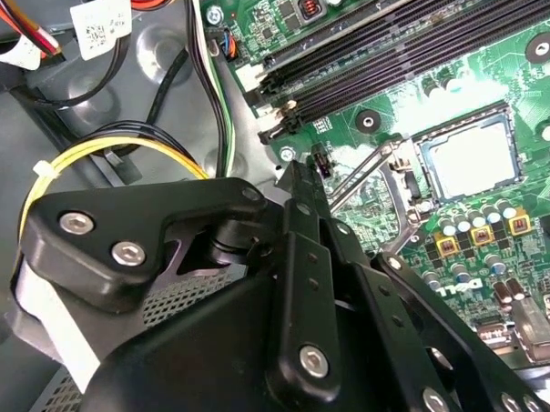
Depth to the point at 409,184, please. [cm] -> around 18.8 cm
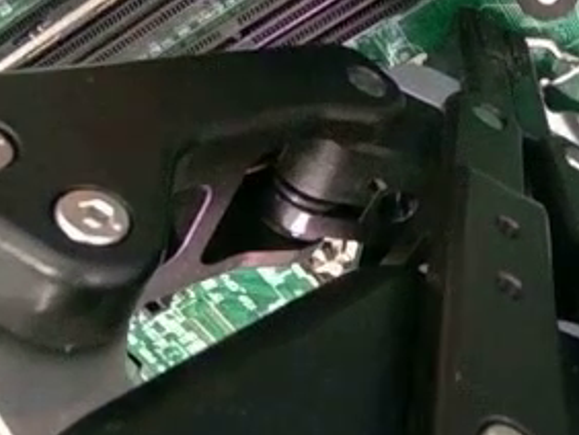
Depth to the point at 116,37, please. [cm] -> around 15.3 cm
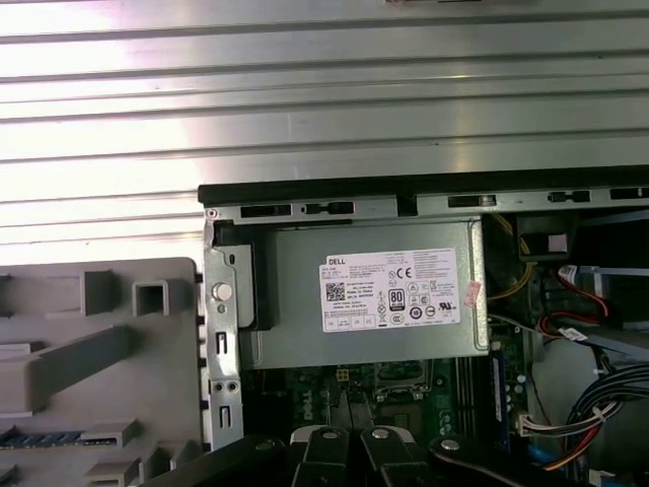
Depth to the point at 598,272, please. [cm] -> around 28.9 cm
